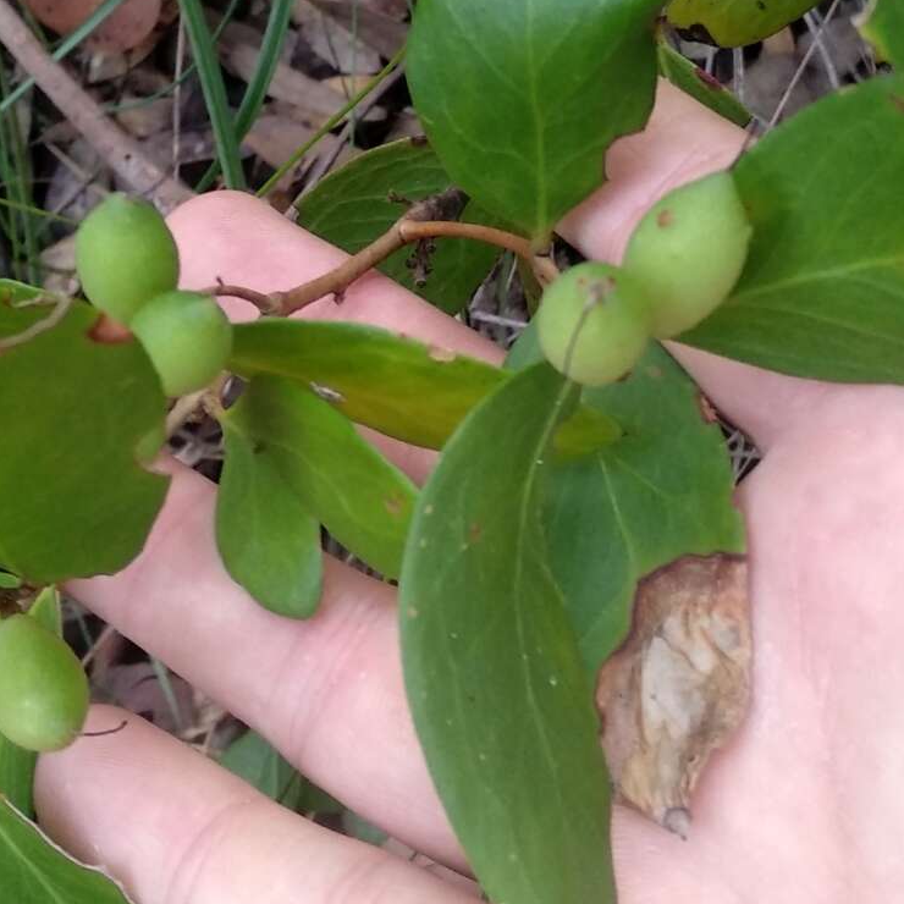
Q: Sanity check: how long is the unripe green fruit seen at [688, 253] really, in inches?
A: 0.6 in
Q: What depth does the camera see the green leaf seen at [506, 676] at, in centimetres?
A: 22.9 cm
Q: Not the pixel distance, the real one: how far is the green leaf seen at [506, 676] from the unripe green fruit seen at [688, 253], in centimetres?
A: 3.9 cm
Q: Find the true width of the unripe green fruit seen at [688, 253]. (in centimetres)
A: 0.9 cm
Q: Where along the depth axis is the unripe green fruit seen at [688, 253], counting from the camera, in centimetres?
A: 22.4 cm
